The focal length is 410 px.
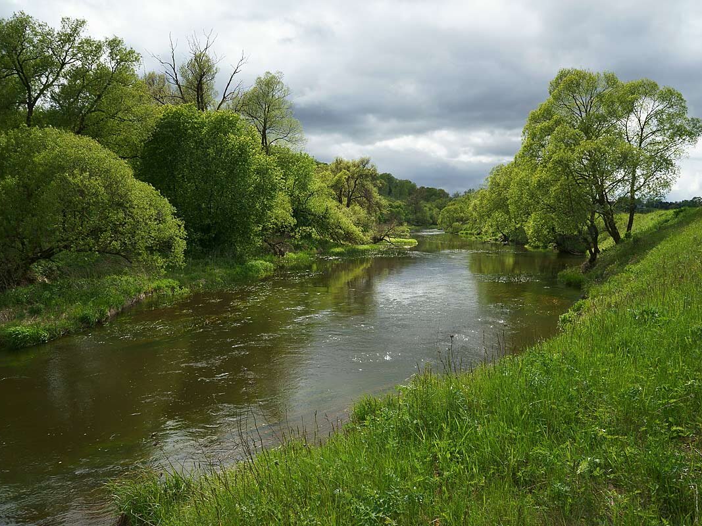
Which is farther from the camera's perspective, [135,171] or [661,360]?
[135,171]

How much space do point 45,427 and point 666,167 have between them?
106ft

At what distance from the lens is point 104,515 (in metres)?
6.38

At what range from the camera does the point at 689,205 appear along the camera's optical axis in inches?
1228

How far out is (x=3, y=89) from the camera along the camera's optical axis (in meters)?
26.9

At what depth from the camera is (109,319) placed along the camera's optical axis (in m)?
19.1

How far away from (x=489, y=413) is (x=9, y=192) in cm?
2243

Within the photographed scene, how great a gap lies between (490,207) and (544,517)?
199ft

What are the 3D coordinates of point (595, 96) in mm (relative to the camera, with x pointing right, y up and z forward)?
(18546, 12682, 31675)

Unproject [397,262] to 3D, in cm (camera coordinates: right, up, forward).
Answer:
(479, 10, 4333)

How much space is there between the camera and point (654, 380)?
19.9ft

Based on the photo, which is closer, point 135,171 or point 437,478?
point 437,478

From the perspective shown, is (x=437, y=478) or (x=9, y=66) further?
(x=9, y=66)

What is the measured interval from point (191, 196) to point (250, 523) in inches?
1215

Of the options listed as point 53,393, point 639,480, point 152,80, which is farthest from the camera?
point 152,80

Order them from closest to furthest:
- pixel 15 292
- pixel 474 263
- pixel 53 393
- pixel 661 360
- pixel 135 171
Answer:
pixel 661 360 → pixel 53 393 → pixel 15 292 → pixel 135 171 → pixel 474 263

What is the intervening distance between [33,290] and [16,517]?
15.8 metres

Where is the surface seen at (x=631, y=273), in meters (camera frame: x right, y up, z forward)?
(12.54, -0.49, 18.62)

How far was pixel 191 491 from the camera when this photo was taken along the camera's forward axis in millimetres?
6169

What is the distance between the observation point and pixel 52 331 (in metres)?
16.4

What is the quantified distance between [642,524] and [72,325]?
1968 cm

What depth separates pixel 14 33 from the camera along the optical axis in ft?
83.6

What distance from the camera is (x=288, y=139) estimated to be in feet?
165
